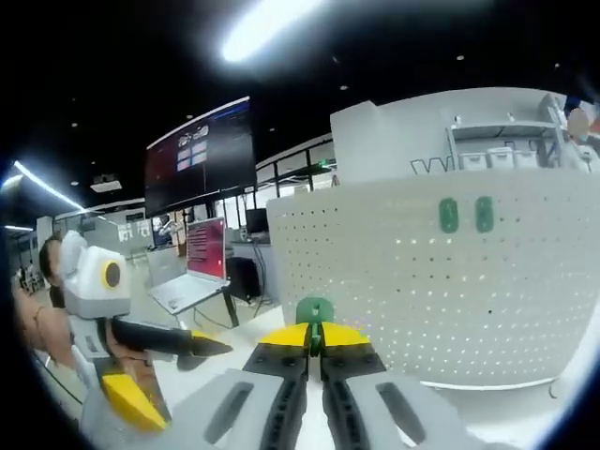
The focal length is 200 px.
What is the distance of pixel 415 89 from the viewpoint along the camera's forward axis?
1.961 meters

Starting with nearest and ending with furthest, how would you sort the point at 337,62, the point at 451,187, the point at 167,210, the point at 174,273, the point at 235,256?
the point at 451,187 < the point at 167,210 < the point at 337,62 < the point at 235,256 < the point at 174,273

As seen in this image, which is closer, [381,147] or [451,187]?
[451,187]

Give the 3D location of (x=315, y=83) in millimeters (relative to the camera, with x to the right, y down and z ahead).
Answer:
(42, -1945, 2108)

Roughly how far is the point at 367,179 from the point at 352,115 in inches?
41.05

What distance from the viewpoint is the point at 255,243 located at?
2719mm

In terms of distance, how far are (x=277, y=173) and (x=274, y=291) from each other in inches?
121.64

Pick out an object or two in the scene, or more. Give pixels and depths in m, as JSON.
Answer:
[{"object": "large dark screen", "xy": [202, 159], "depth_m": 0.600}, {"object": "plate", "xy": [422, 281], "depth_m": 0.249}, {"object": "laptop", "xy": [192, 277], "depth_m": 0.775}]

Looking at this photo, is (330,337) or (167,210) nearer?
(330,337)

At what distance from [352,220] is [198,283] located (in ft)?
2.239

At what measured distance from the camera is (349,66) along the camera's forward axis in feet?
5.682

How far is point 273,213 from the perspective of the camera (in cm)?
43.9

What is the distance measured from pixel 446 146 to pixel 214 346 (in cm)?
283.8

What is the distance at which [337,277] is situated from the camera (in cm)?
34.9

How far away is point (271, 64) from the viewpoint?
166.5cm

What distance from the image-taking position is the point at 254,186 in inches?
23.11

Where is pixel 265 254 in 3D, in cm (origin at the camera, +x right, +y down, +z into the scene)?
(-61.7, 31.9, 258.0)

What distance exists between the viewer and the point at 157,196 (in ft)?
2.135
